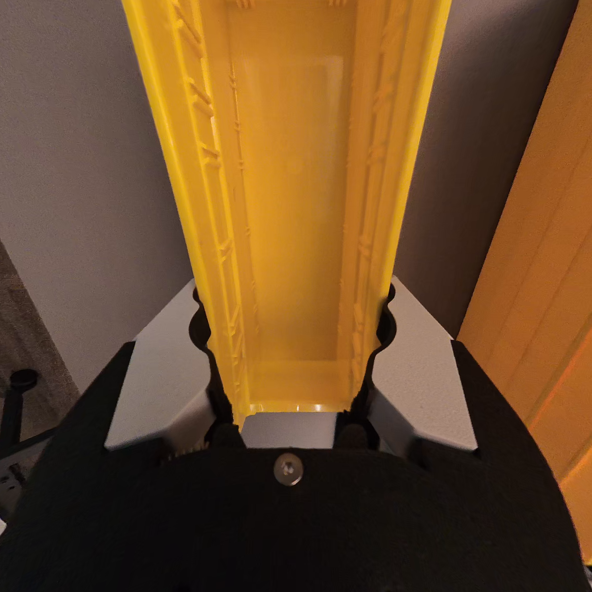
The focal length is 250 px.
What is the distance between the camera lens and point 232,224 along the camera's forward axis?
0.156 m

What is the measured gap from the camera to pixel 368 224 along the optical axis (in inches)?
5.27

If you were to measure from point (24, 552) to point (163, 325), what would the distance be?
61mm

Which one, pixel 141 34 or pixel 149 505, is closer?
pixel 149 505

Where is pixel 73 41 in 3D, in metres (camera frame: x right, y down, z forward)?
(-0.145, -0.165, 0.161)

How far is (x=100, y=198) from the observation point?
205 mm

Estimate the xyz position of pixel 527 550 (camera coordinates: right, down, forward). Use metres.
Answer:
(0.040, 0.044, 0.043)

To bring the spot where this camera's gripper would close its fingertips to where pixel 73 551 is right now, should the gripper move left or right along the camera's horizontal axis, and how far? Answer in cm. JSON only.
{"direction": "left", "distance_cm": 3.6}

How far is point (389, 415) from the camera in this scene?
0.065 metres

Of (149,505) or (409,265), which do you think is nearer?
(149,505)

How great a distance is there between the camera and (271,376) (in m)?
0.236

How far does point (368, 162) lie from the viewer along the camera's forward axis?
0.135 metres

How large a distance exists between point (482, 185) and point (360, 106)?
4.41 inches

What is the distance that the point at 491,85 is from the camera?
160 millimetres

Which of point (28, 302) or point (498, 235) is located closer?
point (498, 235)

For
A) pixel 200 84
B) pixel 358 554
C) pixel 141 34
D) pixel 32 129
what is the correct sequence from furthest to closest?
pixel 32 129
pixel 200 84
pixel 141 34
pixel 358 554

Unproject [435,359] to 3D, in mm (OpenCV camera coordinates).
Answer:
(44, 20, 79)

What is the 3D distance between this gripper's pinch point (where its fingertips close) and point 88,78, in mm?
196

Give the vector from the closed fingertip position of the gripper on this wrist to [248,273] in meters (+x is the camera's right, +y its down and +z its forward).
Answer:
(-0.038, -0.004, 0.052)

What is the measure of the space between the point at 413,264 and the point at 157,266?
23.1cm

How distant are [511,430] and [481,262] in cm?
19.4

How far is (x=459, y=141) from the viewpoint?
0.570 feet

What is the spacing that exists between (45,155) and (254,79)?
173 mm

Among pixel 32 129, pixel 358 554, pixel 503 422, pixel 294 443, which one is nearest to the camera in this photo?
pixel 358 554

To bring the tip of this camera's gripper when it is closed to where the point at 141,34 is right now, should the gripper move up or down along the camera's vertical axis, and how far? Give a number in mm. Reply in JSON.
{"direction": "up", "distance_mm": 73}

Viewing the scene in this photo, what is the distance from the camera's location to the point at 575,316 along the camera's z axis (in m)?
0.129

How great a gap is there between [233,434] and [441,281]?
0.221m
